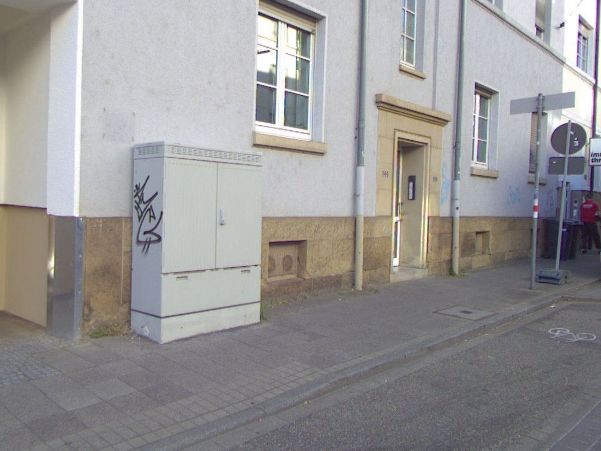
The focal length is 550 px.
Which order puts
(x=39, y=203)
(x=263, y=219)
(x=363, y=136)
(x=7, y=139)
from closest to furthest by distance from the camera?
(x=39, y=203), (x=7, y=139), (x=263, y=219), (x=363, y=136)

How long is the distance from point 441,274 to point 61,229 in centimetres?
763

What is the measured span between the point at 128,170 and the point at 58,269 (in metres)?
1.15

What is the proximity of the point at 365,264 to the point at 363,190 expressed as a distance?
110 centimetres

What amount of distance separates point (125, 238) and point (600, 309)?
6861mm

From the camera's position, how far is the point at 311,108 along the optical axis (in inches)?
312

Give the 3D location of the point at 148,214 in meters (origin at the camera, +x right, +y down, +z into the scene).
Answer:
(-1.47, -0.10, 5.12)

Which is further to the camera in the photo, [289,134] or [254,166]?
[289,134]

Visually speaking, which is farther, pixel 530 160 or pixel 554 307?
pixel 530 160

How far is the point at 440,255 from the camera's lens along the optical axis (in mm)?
10951

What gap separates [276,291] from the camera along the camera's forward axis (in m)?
7.14

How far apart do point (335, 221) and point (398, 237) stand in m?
3.01

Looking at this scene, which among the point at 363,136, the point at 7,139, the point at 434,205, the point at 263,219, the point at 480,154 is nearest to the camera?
the point at 7,139

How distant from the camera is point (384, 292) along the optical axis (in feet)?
27.3

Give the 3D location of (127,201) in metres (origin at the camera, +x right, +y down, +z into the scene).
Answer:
(-1.73, -0.24, 5.30)

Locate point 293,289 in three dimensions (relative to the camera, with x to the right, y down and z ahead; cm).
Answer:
(-10, 82, 742)

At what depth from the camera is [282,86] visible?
739cm

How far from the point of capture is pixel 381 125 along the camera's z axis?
9.10m

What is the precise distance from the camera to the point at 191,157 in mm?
5152

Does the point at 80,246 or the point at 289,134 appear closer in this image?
the point at 80,246

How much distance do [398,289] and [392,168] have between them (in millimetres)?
2004

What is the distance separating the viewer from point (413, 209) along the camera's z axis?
1069 cm

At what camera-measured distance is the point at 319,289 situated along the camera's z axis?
790cm
